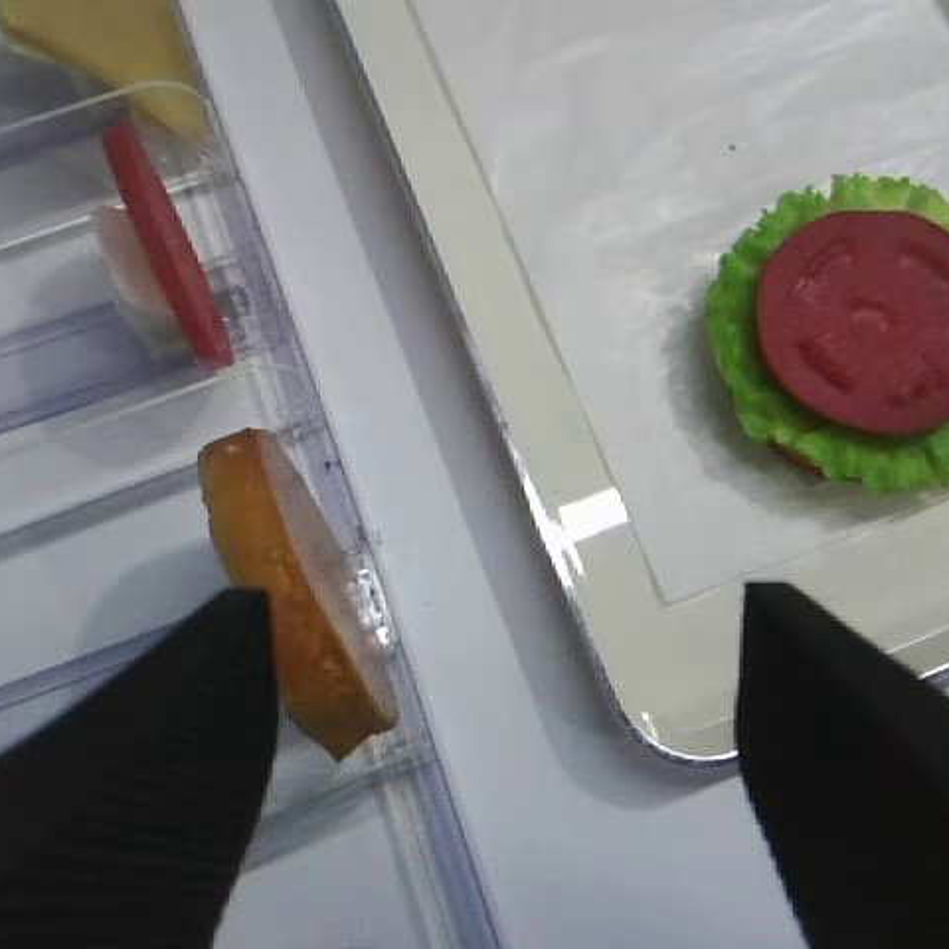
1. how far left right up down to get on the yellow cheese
left 129mm; up 72mm
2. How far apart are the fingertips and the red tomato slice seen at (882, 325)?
251mm
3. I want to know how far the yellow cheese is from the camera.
334mm
